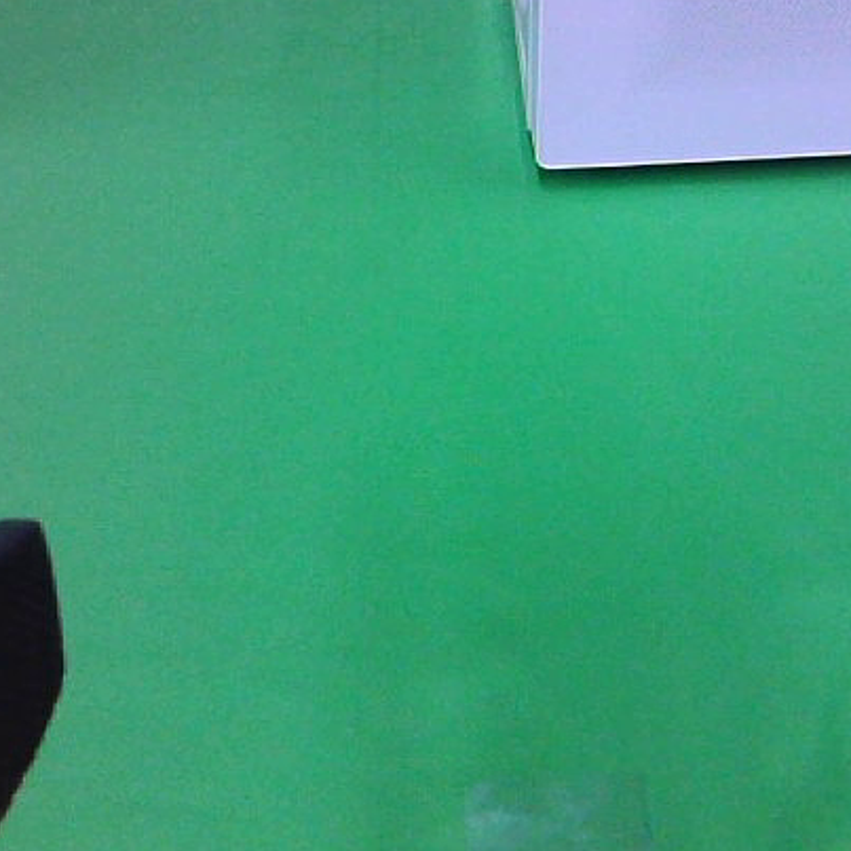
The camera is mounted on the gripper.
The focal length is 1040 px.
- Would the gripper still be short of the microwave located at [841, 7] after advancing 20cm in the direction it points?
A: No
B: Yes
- B
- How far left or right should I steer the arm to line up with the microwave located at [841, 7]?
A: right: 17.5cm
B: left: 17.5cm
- A
